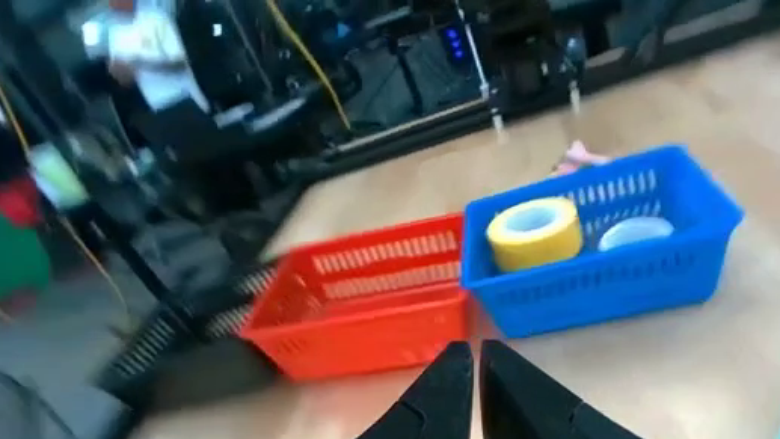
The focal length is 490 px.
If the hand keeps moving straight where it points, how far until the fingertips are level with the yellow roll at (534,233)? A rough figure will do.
The yellow roll at (534,233) is 8 in ahead.
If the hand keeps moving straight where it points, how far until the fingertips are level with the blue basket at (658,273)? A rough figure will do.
The blue basket at (658,273) is 6 in ahead.
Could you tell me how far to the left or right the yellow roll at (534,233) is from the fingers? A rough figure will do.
Estimate: 2 in to the right.
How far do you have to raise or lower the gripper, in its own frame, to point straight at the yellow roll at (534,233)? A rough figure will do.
You'd move 1 in down.
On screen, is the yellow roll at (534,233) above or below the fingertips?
In the shot, the yellow roll at (534,233) is above the fingertips.
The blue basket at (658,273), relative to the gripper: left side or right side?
Right, judging by the image.
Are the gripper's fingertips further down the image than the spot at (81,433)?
No.
